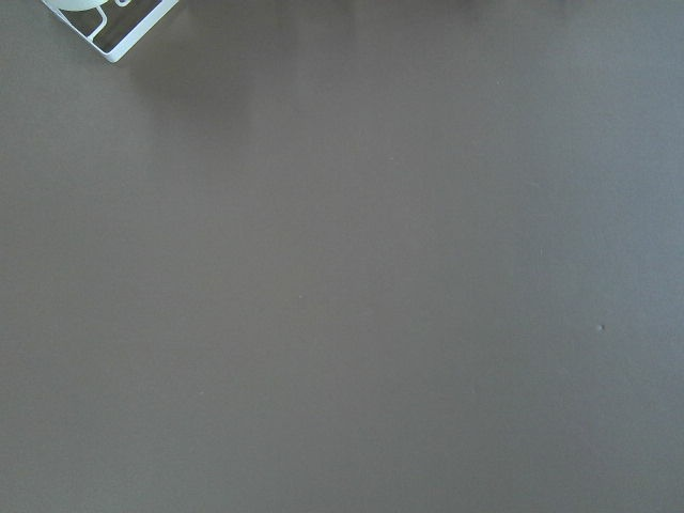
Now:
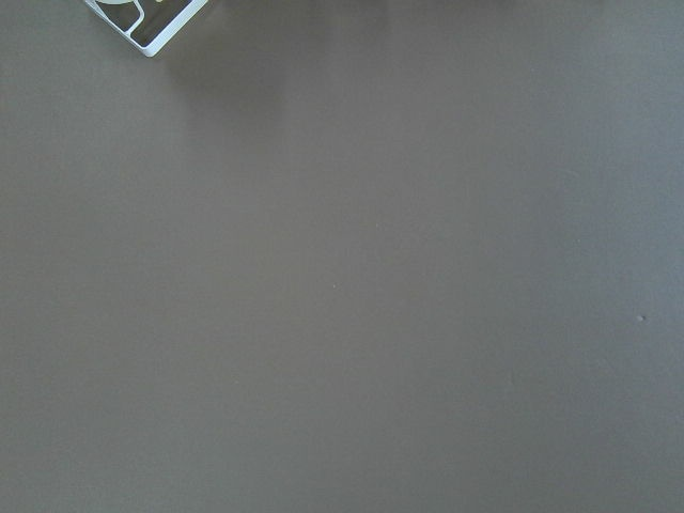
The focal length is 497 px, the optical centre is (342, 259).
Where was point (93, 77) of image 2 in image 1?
[54, 82]
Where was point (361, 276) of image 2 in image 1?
[328, 287]
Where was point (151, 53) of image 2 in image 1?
[114, 59]
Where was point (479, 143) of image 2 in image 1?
[445, 155]
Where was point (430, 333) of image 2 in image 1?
[395, 344]
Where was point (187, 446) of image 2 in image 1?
[152, 459]
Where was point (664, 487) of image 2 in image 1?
[620, 492]
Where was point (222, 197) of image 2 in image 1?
[188, 206]
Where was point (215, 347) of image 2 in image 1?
[180, 359]
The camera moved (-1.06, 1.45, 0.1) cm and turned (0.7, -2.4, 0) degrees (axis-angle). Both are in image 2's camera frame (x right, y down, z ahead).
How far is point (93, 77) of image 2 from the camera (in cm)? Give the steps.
Same point in image 1: (54, 82)
Lens distortion: small
Corrected for the turn = (54, 82) rotated by (-0.7, 2.4, 0) degrees = (82, 93)
Shift in y = 93 - 77 = 16 px
Pixels from centre = 93 - 259 = -166 px
Depth = (focal length * move down - pixels from centre * move ahead) / shift = (497 * 1.45 - (-166) * 0.1) / 16 = (720.65 - (-16.6)) / 16 = 737.25 / 16 = 46.1 cm
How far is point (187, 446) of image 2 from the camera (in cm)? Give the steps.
Same point in image 1: (152, 459)
Lens distortion: small
Corrected for the turn = (152, 459) rotated by (-0.7, 2.4, 0) degrees = (175, 463)
Shift in y = 463 - 446 = 17 px
Pixels from centre = 463 - 259 = 204 px
Depth = (focal length * move down - pixels from centre * move ahead) / shift = (497 * 1.45 - 204 * 0.1) / 17 = (720.65 - 20.4) / 17 = 700.25 / 17 = 41.2 cm
